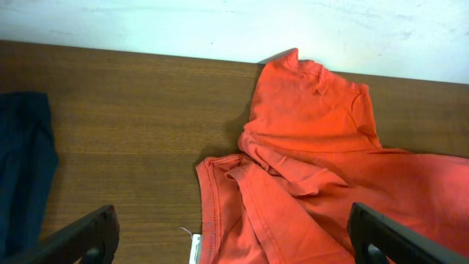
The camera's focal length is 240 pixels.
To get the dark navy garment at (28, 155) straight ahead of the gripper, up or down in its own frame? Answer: For pointing at the dark navy garment at (28, 155), the required vertical shift in the end effector's frame is down.
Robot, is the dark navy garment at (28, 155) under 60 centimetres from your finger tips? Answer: Yes
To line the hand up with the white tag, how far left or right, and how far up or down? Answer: The lateral and vertical move bringing the gripper in line with the white tag is 4.5 centimetres to the left and 16.6 centimetres down.
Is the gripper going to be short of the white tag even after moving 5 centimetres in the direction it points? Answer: Yes
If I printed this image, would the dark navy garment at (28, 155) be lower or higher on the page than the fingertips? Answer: In the image, the dark navy garment at (28, 155) appears higher than the fingertips.
